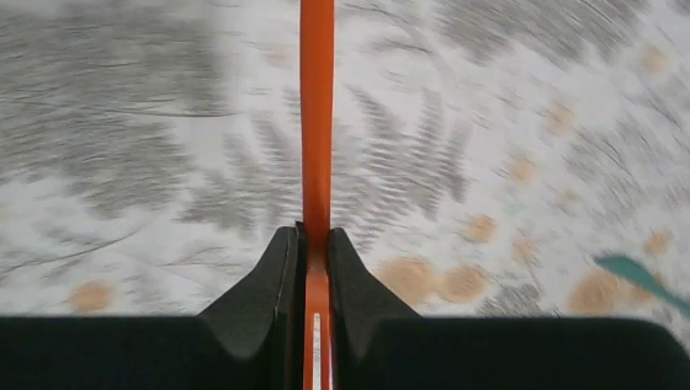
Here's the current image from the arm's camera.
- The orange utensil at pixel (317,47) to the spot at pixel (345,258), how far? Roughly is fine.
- 5 cm
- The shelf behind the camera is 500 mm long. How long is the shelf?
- The shelf is 500 mm long.
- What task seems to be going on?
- Picking up or moving a utensil.
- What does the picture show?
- A dark gripper holds an orange utensil above a pale surface with grey leafy patterns and tan spots, with part of a teal object at the right edge.
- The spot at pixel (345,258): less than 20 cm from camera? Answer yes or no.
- yes
